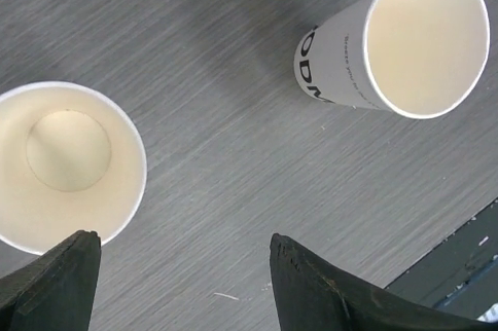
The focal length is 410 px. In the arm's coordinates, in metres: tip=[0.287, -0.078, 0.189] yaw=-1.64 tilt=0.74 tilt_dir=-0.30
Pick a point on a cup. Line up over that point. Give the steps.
Cup: at (404, 51)
Where the gripper would land: (138, 178)
Error right in the image ≈ 0.172 m
Error up in the image ≈ 0.092 m
Image right, in the arm's axes = (cos(yaw), sin(yaw)) = (cos(-1.64), sin(-1.64)) = (-0.069, -0.998)
Image up, in the arm's axes = (-sin(yaw), cos(yaw)) = (0.998, -0.069)
Move = error right × image right + error up × image up = 0.172 × (-0.069, -0.998) + 0.092 × (0.998, -0.069) = (0.080, -0.178) m
New position = tip + move = (0.287, -0.078) + (0.080, -0.178) = (0.367, -0.256) m
Distance to move = √(0.080² + (-0.178)²) = 0.195 m
Lined up before the move (within 0.02 m)? 0.195 ≥ 0.02, so no
